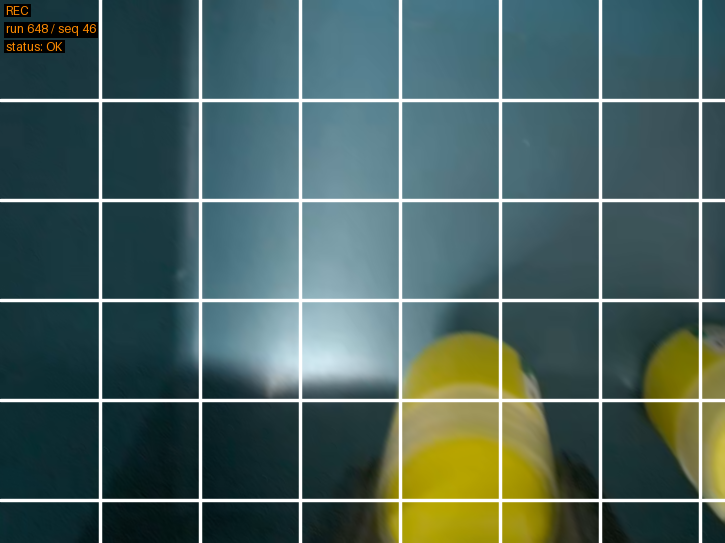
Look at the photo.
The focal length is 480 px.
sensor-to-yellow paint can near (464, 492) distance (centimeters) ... 8
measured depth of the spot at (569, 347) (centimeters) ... 13
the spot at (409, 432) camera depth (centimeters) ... 9
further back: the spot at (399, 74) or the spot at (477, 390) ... spot at (399, 74)
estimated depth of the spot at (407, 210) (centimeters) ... 13
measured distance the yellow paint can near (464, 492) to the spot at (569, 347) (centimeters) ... 6
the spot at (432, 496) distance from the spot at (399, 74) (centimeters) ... 9
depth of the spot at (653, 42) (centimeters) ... 11
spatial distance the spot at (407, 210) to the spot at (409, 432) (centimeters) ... 6
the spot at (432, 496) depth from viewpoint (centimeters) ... 8
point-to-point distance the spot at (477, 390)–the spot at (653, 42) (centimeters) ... 9
